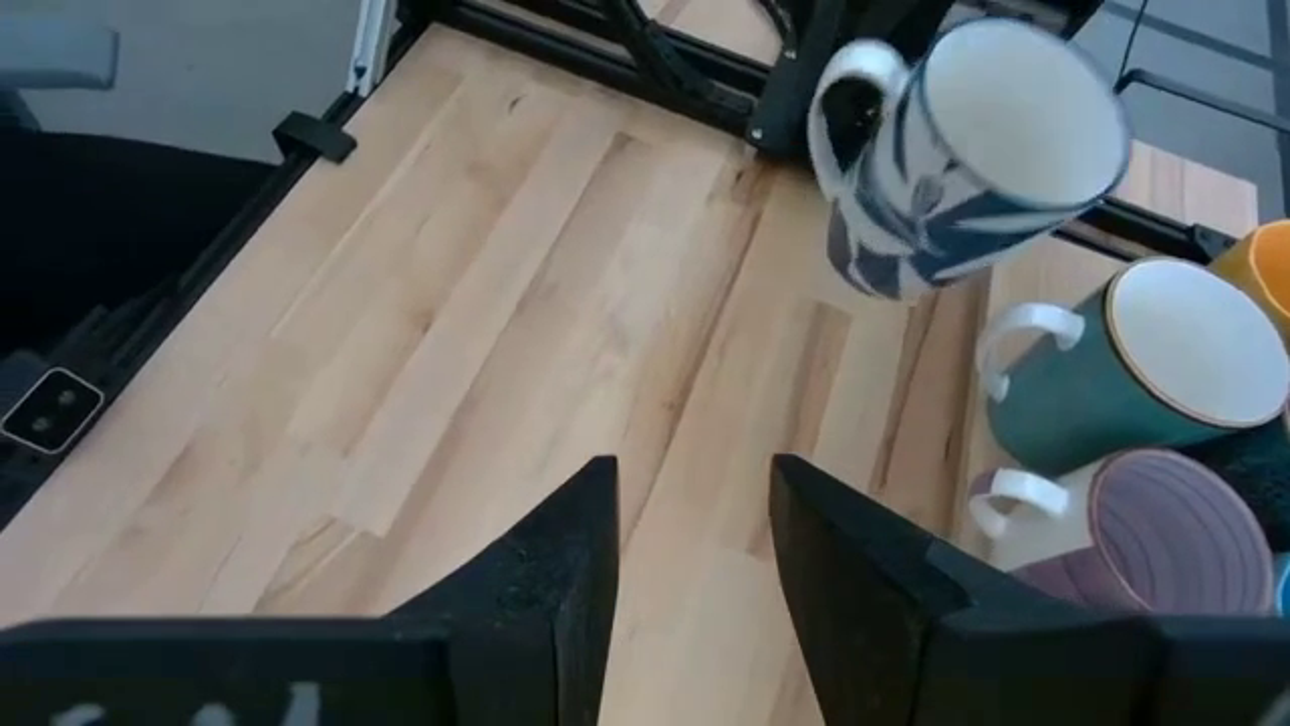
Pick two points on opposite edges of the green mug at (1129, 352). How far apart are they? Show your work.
Actual size ≈ 8.5 cm
Edges: (1112, 280), (1151, 444)
Size in pixels = √((1151 - 1112)² + (444 - 280)²) = 169 px
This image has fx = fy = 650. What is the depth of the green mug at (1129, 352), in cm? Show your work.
Depth = focal length · actual size / size in pixels = 650 · 8.5 / 169 = 32.7 cm
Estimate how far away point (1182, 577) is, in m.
0.286
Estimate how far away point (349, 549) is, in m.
0.388
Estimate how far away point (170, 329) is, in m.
0.433
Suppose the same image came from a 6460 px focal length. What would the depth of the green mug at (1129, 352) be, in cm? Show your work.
Depth = focal length · actual size / size in pixels = 6460 · 8.5 / 169 = 324.9 cm
